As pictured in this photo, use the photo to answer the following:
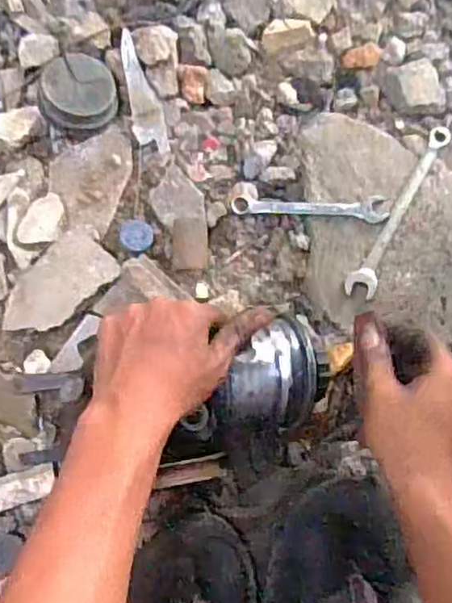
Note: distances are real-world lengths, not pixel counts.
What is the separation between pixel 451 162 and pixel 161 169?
280 millimetres

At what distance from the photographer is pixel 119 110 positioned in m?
0.629

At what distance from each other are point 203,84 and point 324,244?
19.4cm

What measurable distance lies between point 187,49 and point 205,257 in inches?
7.95

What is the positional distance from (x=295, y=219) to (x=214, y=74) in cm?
16.1

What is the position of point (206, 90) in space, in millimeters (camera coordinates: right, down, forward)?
(-19, -198, 639)

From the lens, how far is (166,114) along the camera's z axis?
0.632 m

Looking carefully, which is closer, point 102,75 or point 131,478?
point 131,478

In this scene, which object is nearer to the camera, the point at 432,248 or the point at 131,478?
the point at 131,478

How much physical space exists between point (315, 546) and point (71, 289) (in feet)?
0.987

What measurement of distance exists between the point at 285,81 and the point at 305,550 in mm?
439

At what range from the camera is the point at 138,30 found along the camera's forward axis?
2.081 ft

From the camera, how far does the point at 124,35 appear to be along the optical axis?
635 millimetres

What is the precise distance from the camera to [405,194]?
608 mm

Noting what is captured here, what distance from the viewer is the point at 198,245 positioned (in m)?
0.599

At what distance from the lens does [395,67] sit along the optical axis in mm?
657

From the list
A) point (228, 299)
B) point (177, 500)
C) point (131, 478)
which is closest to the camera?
point (131, 478)

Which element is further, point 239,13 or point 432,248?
point 239,13

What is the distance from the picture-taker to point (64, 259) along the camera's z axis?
569mm

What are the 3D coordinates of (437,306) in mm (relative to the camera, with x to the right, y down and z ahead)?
(194, 6, 587)

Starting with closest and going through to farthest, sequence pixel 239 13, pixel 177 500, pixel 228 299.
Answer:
pixel 177 500 → pixel 228 299 → pixel 239 13

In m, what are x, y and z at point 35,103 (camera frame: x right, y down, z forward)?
(-0.179, -0.183, 0.627)

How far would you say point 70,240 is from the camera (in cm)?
57.8
